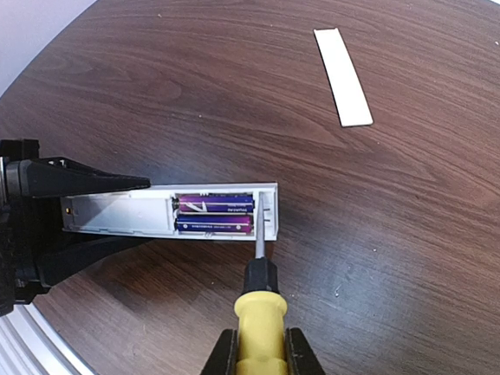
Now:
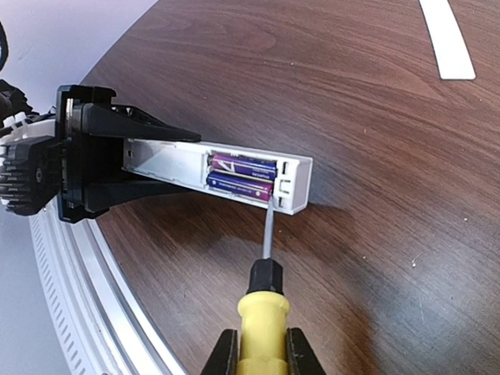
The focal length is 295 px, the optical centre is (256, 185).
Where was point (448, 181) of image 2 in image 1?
[355, 220]
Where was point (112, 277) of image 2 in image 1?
[52, 345]
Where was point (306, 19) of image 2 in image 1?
[210, 67]
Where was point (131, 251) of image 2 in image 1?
[67, 317]
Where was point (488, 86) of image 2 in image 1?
[384, 129]
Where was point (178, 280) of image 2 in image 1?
[124, 340]
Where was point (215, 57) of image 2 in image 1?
[121, 107]
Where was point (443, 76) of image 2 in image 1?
[343, 124]
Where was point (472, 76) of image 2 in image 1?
[370, 121]
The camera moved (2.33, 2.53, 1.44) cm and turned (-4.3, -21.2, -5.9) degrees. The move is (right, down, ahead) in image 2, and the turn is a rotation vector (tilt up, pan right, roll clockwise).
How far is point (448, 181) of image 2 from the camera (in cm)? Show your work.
Same point in image 1: (355, 220)
Lens distortion: too large to triangulate
Depth ~ 15.7 cm
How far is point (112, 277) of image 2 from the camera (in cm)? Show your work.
Same point in image 1: (52, 345)
Lens distortion: too large to triangulate
Depth ~ 24.6 cm
